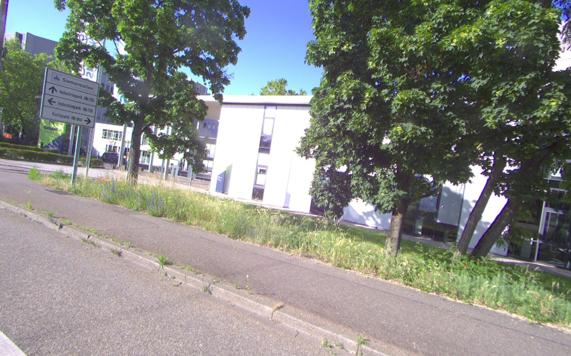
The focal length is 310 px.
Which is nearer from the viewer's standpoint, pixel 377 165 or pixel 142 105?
pixel 377 165

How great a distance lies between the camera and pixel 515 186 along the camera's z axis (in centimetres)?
635

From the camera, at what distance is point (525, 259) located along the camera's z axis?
54.6 feet

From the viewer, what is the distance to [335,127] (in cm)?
662

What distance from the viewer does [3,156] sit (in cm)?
2632

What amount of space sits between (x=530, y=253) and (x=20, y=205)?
2229 centimetres

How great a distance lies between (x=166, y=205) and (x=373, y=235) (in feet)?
36.9

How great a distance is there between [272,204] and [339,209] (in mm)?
15060

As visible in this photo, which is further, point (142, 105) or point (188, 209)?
point (142, 105)

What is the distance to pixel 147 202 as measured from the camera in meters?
9.47

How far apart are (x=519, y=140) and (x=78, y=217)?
9677 millimetres

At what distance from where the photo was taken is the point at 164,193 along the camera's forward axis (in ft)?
31.6

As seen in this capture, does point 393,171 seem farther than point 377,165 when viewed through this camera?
Yes

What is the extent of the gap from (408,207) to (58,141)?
5217cm

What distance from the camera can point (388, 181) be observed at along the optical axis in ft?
28.0

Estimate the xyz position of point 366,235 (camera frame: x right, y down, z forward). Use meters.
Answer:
(4.21, 2.89, 16.26)

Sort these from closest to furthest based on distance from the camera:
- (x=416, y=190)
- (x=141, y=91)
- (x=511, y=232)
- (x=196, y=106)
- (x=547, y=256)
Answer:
(x=511, y=232) → (x=416, y=190) → (x=196, y=106) → (x=141, y=91) → (x=547, y=256)

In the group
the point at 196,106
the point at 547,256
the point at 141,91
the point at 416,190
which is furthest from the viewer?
the point at 547,256

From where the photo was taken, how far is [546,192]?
6.76 metres

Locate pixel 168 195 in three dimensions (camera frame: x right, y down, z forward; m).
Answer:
(-3.59, 0.51, 9.53)

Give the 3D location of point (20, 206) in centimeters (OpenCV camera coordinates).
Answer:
(-626, 66, 728)

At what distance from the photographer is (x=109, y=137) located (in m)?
79.2

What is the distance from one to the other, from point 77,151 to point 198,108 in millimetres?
39757
